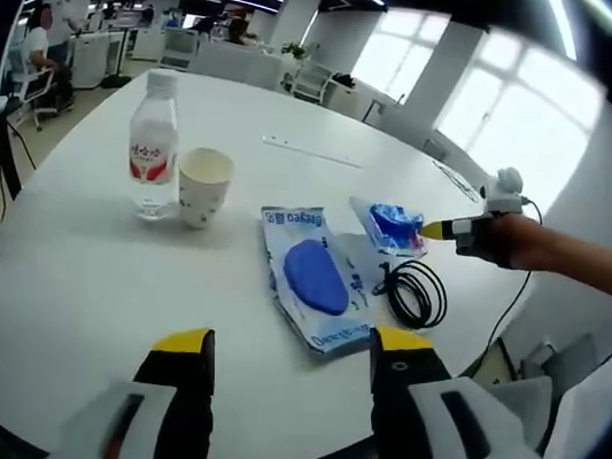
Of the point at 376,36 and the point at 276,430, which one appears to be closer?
the point at 276,430

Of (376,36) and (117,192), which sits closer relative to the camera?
(117,192)

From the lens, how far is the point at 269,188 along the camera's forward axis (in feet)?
1.330

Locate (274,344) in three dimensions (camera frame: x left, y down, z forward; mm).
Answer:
(30, 115, 221)

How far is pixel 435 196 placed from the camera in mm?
840

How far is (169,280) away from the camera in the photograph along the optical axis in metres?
0.217

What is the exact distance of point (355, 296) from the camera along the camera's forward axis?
0.301m

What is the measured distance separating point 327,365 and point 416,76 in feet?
12.485

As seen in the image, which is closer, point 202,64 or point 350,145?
point 350,145

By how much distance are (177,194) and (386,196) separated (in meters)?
0.484

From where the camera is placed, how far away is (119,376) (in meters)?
0.129

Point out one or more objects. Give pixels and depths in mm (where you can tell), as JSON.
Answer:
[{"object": "flat blue-and-white pouch", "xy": [314, 277], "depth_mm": 288}, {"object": "coiled black cable", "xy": [416, 294]}, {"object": "white round worktop", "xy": [68, 284]}, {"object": "blue tissue pack", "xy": [393, 225], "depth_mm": 329}]

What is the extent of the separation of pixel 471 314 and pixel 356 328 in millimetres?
329

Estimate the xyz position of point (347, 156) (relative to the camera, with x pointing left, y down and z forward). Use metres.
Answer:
(-0.123, -0.213, 0.685)

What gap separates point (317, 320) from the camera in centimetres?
24.8

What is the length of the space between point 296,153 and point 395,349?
1.722 feet

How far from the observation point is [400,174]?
803 millimetres

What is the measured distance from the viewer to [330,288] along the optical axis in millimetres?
287
